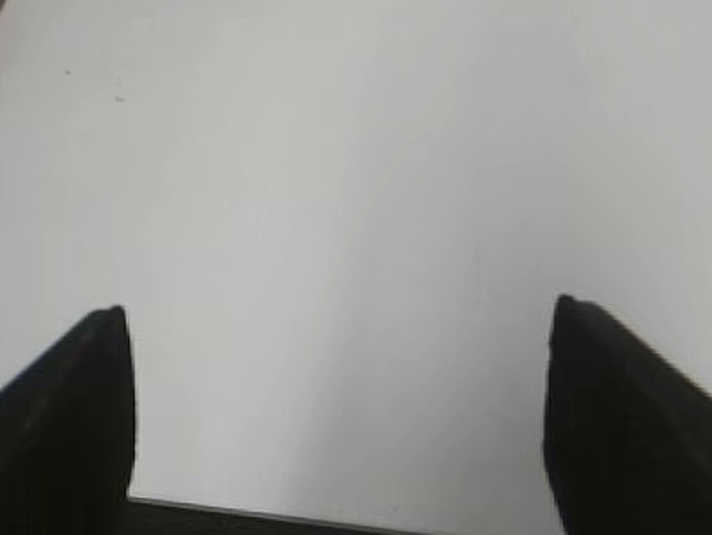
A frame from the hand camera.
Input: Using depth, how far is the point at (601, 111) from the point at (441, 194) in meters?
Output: 0.083
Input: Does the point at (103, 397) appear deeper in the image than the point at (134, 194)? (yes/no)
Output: no
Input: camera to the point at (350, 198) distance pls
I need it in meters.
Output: 0.371
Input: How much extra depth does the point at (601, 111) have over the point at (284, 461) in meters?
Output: 0.054
